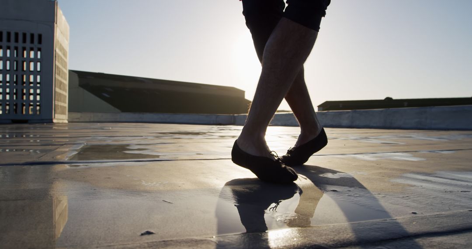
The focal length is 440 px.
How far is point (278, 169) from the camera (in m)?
1.315
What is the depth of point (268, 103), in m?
1.404
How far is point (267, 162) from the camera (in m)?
1.342
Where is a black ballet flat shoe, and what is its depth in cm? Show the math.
Location: (264, 166)
Opposite edges: (231, 153), (295, 179)
Apparent size = √((295 − 231)² + (179 − 153)²) = 69 px
True size ≈ 21.0 cm
Depth = focal length × true size ÷ apparent size = 440 × 21.0 ÷ 69 = 133.9 cm
